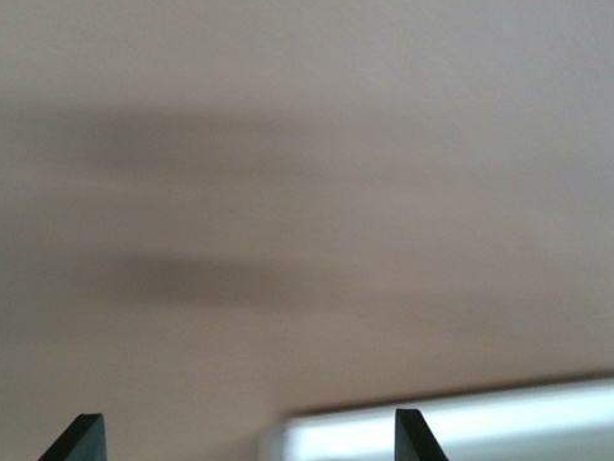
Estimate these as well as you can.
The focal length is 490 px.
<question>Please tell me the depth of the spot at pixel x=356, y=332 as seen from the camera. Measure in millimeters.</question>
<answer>~330 mm.</answer>
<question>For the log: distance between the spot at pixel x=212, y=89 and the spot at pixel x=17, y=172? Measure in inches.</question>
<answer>~5.0 in.</answer>
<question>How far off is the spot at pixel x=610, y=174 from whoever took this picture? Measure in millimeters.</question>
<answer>~307 mm.</answer>
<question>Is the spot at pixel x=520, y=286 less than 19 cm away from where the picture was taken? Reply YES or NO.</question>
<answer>NO.</answer>
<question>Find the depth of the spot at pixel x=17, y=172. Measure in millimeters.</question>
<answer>~283 mm.</answer>
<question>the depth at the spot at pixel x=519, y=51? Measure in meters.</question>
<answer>~0.281 m.</answer>
